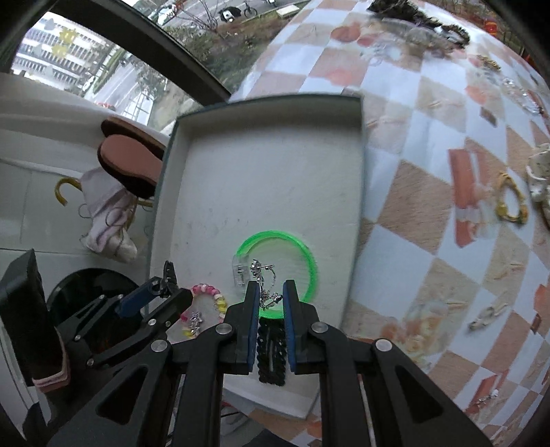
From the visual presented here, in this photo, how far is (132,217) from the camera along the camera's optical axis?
475mm

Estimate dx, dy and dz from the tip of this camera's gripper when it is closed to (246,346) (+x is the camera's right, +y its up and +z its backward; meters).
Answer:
(-0.009, -0.005, 0.059)

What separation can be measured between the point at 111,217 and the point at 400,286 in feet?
1.96

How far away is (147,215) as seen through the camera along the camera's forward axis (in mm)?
794

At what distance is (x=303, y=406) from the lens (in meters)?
0.16

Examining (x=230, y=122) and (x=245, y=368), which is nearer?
(x=245, y=368)

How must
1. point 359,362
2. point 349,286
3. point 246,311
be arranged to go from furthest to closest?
point 349,286 > point 246,311 > point 359,362

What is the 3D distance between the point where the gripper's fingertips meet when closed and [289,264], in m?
0.06

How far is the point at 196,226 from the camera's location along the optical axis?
227 millimetres

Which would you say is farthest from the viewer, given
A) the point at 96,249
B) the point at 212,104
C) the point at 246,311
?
the point at 212,104

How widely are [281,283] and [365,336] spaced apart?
0.299 feet

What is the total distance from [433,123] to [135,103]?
12.631 feet

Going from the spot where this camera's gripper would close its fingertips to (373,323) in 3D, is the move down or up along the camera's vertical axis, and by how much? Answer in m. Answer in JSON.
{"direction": "down", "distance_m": 0.039}

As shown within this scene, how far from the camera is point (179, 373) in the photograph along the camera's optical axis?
61mm

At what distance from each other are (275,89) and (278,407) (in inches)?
13.49

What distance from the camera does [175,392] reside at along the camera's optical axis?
0.05m

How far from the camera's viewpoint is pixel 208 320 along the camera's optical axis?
211 millimetres

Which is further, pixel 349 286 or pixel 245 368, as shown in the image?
pixel 349 286

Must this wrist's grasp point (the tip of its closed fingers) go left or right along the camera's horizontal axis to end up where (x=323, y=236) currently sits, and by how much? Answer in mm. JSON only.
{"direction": "right", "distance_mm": 44}

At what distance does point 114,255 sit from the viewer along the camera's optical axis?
0.46 meters

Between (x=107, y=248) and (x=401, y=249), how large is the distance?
588 millimetres

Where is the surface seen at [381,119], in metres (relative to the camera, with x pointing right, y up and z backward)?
(0.109, 0.112, -0.163)

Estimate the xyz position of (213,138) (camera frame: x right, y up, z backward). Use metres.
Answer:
(-0.067, 0.116, -0.229)

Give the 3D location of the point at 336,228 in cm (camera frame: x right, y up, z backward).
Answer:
(5.6, 0.5, -17.2)

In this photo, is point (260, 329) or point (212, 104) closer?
point (260, 329)

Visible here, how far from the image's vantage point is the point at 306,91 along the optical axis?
0.632ft

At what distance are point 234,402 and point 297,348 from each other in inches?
8.42
